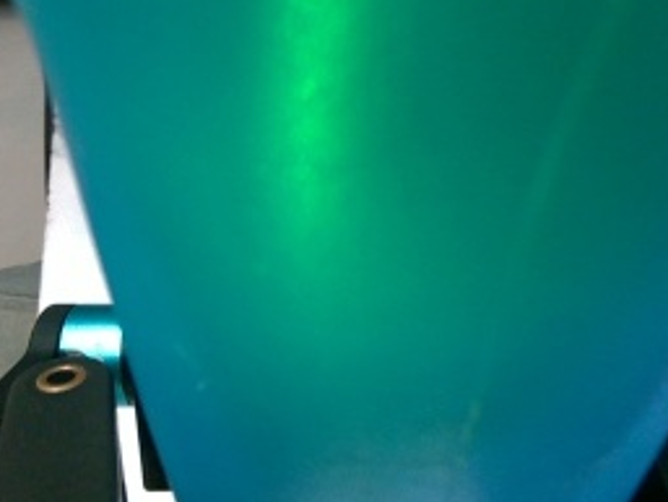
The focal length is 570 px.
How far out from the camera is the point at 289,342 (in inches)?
1.94

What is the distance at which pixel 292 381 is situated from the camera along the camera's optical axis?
52 millimetres

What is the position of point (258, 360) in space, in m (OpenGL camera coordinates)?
(-0.007, -0.010, -0.051)

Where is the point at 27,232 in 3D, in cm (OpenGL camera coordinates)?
(-68.9, 4.0, -120.7)

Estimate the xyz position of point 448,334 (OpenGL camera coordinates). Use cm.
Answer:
(0.9, -0.7, -4.8)

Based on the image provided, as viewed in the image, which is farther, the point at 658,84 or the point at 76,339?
the point at 76,339

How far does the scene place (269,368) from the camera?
0.168 feet

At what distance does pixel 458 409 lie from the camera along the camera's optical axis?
53mm

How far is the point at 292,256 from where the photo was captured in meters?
0.044

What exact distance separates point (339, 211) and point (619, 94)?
20 mm

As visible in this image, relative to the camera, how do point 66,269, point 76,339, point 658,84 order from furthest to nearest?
point 66,269 → point 76,339 → point 658,84

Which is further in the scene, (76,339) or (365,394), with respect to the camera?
(76,339)

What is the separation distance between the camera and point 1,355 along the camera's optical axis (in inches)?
12.78

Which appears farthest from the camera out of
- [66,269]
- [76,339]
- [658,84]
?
[66,269]

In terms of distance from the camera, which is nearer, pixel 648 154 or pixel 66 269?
pixel 648 154

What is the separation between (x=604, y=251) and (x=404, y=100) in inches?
0.79

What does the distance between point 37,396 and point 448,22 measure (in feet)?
0.209

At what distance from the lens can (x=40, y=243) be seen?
118.6 cm

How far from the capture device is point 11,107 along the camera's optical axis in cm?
150.0

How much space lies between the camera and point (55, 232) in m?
0.308
